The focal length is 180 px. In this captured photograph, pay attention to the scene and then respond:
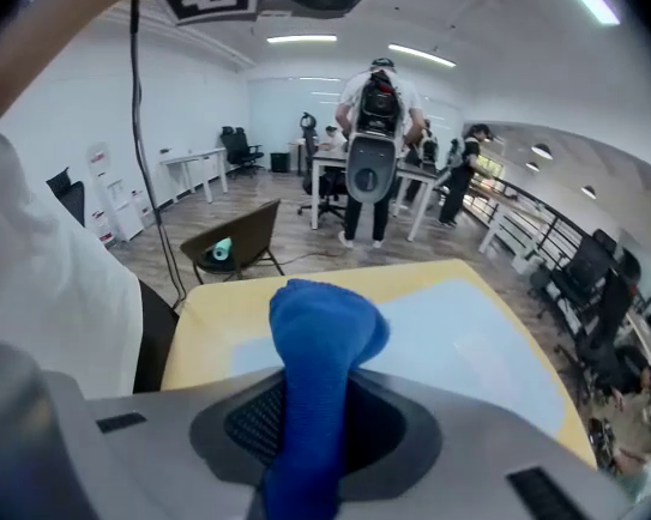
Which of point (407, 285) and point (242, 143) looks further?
point (242, 143)

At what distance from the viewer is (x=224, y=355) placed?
0.197 m

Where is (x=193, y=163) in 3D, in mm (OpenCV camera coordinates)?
(-2504, -1909, 2819)

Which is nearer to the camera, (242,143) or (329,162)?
(329,162)

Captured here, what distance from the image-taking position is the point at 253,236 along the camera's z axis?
79.4 cm

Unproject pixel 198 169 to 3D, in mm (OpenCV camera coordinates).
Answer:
(-2504, -1855, 2987)

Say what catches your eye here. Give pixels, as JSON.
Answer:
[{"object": "cloth", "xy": [323, 316]}]

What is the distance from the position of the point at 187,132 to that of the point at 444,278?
418.1 cm

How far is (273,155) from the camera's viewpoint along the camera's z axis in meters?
4.054

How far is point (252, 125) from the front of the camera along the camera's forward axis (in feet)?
13.129

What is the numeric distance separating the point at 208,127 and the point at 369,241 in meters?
3.924

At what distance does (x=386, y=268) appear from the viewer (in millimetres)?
360

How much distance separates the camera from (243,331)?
228 mm

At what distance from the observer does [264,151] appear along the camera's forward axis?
4366 millimetres

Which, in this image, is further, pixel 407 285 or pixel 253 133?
pixel 253 133

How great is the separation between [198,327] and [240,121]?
17.882 feet

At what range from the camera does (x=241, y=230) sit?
2.303ft

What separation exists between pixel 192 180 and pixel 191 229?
1.833 m
